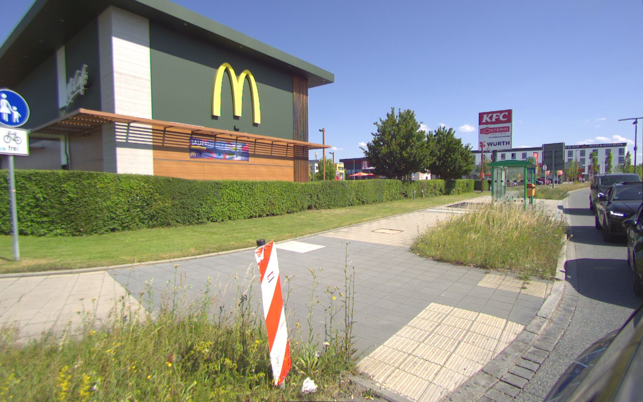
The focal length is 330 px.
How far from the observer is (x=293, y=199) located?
1459 centimetres

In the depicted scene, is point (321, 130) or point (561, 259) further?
point (321, 130)

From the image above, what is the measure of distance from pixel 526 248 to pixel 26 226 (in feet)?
39.9

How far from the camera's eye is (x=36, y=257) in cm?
627

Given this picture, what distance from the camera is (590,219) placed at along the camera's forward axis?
48.5 ft

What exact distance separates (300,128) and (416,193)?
1000 centimetres

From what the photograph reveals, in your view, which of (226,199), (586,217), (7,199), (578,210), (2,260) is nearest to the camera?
(2,260)

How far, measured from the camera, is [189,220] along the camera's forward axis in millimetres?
11054

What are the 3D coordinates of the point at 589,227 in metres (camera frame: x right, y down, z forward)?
(10.03, 1.09, 12.25)

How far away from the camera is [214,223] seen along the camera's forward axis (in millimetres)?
11421

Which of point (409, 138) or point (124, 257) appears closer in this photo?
point (124, 257)

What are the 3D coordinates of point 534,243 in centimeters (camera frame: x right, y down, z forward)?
(463, 95, 708)

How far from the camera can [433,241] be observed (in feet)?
25.0

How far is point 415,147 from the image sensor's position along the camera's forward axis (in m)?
23.0

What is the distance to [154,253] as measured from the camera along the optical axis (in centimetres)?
673

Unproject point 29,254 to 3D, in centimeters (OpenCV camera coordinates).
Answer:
(-563, 108, 652)

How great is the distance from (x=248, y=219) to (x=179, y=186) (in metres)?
2.87

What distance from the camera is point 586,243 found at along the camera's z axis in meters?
9.30

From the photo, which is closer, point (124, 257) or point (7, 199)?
point (124, 257)

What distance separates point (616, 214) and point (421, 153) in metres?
14.1

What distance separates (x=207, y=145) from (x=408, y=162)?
13702mm

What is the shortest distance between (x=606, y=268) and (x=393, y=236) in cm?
453

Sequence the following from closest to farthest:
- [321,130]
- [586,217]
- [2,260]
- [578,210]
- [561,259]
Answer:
[2,260], [561,259], [586,217], [578,210], [321,130]
